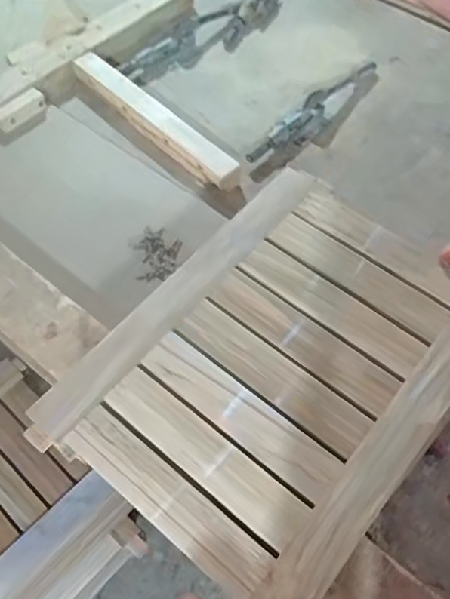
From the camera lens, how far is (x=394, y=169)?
1008 millimetres

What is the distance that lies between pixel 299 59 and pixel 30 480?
948 millimetres

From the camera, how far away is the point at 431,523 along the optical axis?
0.667m

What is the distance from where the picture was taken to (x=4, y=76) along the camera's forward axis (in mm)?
1009

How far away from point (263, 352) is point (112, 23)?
855mm

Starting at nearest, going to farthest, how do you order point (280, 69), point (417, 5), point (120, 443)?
1. point (120, 443)
2. point (280, 69)
3. point (417, 5)

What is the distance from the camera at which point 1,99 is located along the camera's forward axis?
98.5 centimetres

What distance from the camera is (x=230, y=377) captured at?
1.795 feet

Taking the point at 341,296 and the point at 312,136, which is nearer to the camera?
the point at 341,296

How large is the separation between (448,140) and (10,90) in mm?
806

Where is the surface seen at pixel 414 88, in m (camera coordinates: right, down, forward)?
(0.385, -0.428, 1.129)

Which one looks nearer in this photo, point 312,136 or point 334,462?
point 334,462

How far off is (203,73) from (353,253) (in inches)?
26.72

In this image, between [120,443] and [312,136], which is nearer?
[120,443]

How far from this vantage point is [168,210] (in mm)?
922

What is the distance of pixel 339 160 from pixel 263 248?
0.458 m

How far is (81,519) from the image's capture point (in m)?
0.867

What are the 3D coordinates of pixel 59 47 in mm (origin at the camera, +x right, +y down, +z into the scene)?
(-324, -492, 1090)

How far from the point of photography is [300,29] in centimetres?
118.3

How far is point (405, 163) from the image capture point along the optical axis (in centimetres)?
101.9

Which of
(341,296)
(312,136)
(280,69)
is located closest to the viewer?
(341,296)

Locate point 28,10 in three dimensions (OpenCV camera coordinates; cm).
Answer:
(-41.9, -61.7, 119.0)

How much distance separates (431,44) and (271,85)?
0.394 meters
